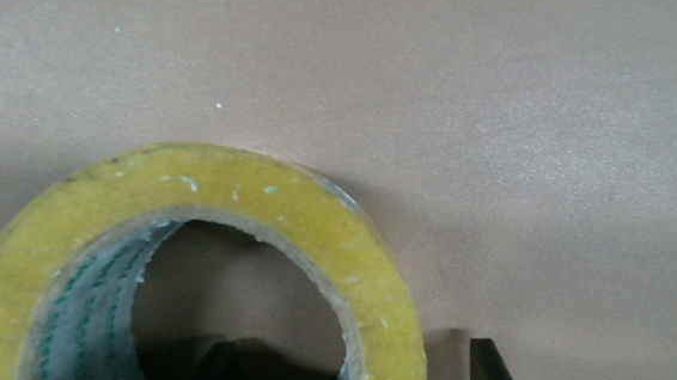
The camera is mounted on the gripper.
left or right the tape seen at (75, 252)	Left.
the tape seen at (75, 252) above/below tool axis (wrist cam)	Up by 5.0 centimeters.
